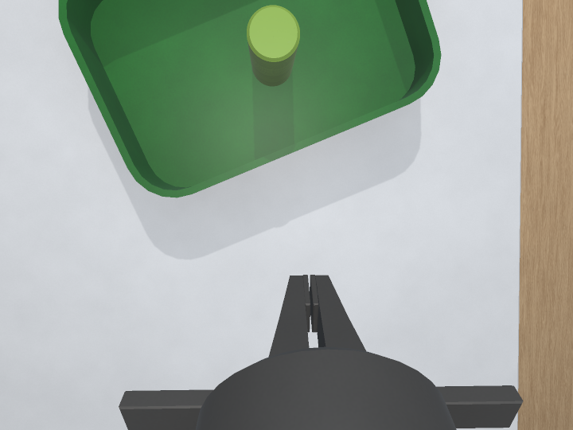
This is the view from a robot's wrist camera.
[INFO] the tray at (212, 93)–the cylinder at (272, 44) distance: 0.07 meters
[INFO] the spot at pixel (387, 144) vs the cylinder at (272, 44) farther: the spot at pixel (387, 144)
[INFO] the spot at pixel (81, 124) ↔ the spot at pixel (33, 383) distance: 0.18 meters
